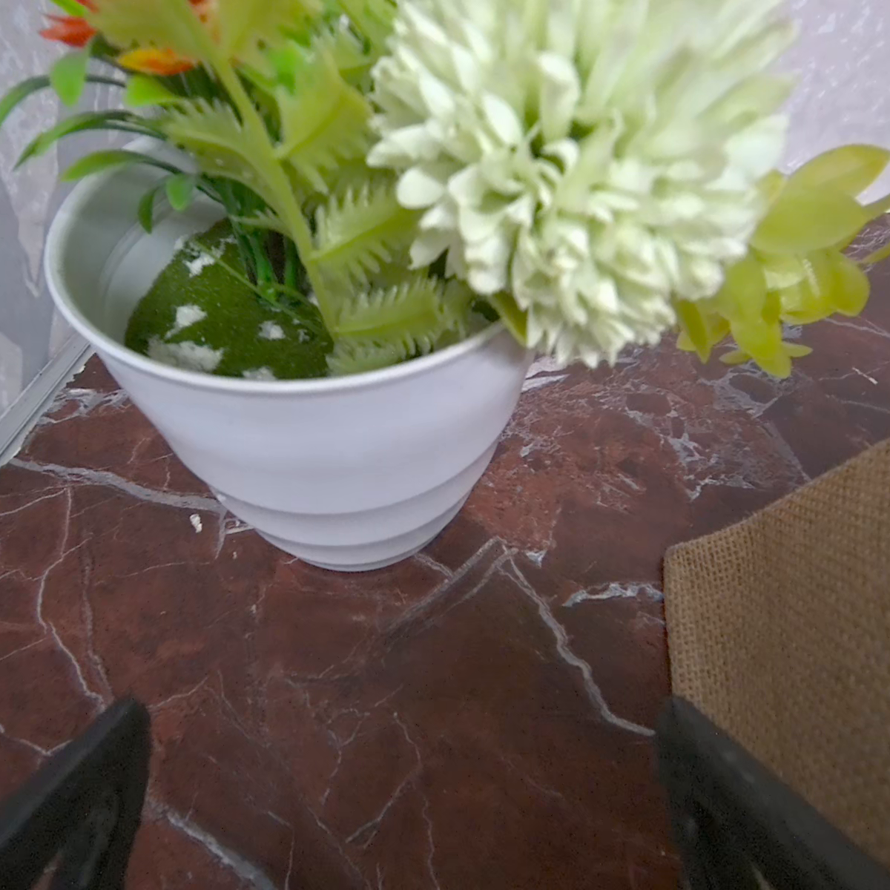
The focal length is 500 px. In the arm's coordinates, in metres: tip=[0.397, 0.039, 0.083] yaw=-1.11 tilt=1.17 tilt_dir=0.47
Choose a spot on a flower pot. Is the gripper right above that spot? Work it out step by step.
Flower pot: pixel (348, 465)
Going straight down, the gripper lands at: (410, 786)
Error right in the picture ≈ -0.014 m
Error up in the picture ≈ 0.045 m
Picture right, in the arm's axes = (cos(yaw), sin(yaw)) = (cos(-1.11), sin(-1.11)) = (0.445, -0.896)
Picture up, in the arm's axes = (-sin(yaw), cos(yaw)) = (0.896, 0.445)
Move = error right × picture right + error up × picture up = -0.014 × (0.445, -0.896) + 0.045 × (0.896, 0.445) = (0.034, 0.033) m
New position = tip + move = (0.397, 0.039) + (0.034, 0.033) = (0.431, 0.072) m
Distance to move = √(0.034² + 0.033²) = 0.047 m
Lined up (within 0.02 m)? 0.047 ≥ 0.02, so no
